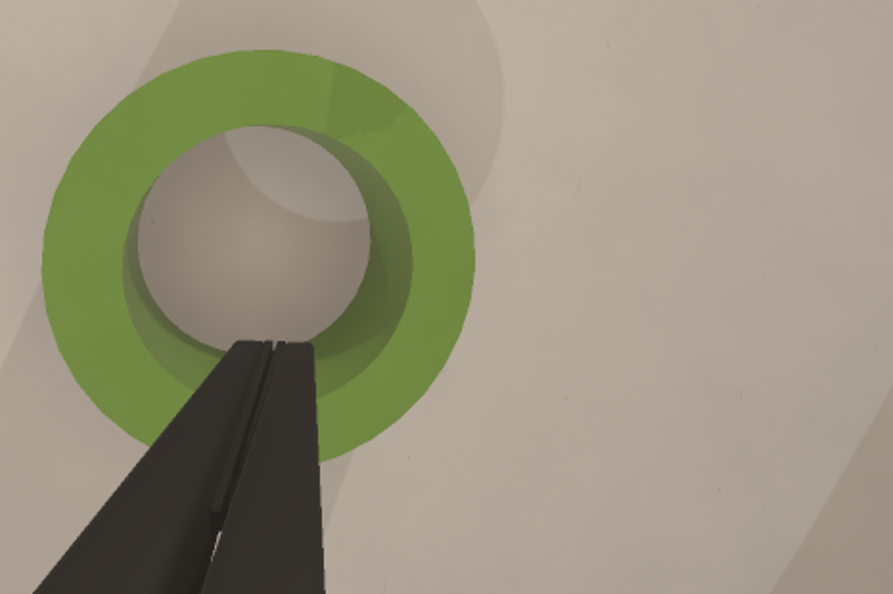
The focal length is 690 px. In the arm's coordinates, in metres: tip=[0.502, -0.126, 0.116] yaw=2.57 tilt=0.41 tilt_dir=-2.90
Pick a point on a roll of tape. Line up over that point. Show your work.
Roll of tape: at (389, 297)
Going straight down, the gripper lands at: (243, 263)
Offset right in the image ≈ 0.042 m
Offset up in the image ≈ -0.005 m
Image right, in the arm's axes = (cos(yaw), sin(yaw)) = (cos(2.57), sin(2.57)) = (-0.841, 0.541)
Image up, in the arm's axes = (-sin(yaw), cos(yaw)) = (-0.541, -0.841)
Move = offset right × image right + offset up × image up = 0.042 × (-0.841, 0.541) + (-0.005) × (-0.541, -0.841) = (-0.033, 0.027) m
Target = tip + move = (0.502, -0.126) + (-0.033, 0.027) = (0.469, -0.099) m
Length of the move = √((-0.033)² + 0.027²) = 0.043 m
Already lined up (within 0.02 m)? 0.043 ≥ 0.02, so no
